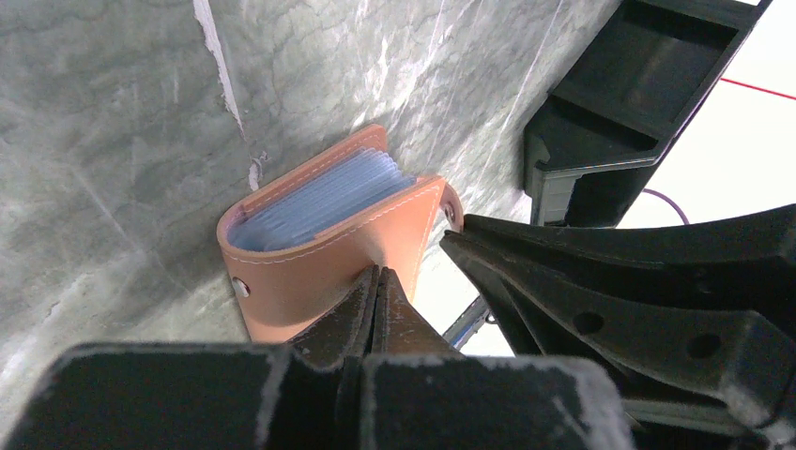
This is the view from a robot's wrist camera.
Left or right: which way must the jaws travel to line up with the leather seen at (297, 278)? left
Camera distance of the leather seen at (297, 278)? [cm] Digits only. 11.9
